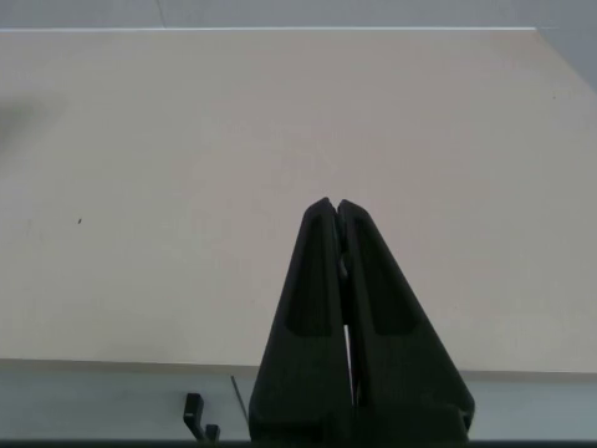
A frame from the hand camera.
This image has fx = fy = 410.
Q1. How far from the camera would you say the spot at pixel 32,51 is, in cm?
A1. 59.7 cm

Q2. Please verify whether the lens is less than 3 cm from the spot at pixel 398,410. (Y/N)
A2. N

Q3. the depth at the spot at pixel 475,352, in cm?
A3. 27.7 cm

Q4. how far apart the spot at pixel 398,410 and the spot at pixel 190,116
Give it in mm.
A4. 464 mm

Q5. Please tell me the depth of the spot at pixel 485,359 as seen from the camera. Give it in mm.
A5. 274 mm

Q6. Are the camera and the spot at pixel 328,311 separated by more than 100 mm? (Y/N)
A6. N

